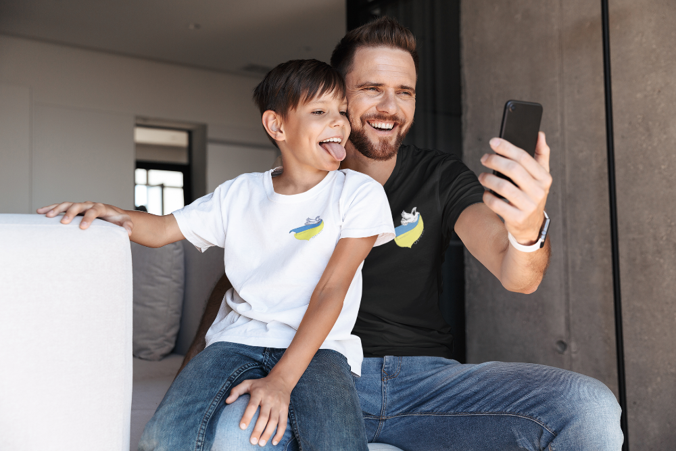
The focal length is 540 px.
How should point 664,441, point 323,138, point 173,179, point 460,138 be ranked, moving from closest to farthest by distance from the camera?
1. point 323,138
2. point 664,441
3. point 460,138
4. point 173,179

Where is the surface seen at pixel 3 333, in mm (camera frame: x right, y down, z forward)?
(-507, 163, 822)

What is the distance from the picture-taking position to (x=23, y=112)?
232 inches

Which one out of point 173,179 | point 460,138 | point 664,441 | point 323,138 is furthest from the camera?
point 173,179

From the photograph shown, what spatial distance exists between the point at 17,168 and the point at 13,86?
2.85ft

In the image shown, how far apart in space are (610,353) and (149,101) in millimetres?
6017

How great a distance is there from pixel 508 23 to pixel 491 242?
1.74 metres

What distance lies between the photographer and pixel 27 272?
0.84 meters

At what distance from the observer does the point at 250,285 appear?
120cm

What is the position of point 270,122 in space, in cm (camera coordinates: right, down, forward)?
(-18, -27, 144)

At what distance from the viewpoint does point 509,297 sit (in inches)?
101

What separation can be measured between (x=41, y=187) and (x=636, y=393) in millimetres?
6010

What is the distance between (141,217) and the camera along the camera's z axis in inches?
47.9

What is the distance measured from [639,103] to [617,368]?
3.31 feet

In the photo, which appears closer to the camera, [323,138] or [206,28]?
[323,138]

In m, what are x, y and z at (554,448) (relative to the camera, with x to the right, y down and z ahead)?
(0.41, 0.42, 1.02)

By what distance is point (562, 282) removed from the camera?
7.63 feet

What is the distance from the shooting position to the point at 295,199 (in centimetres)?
129

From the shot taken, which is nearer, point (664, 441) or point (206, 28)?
point (664, 441)

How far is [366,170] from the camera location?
1650 millimetres

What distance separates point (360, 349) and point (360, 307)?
199 mm

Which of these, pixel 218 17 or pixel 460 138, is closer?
pixel 460 138

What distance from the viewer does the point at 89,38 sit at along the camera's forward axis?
5.95m
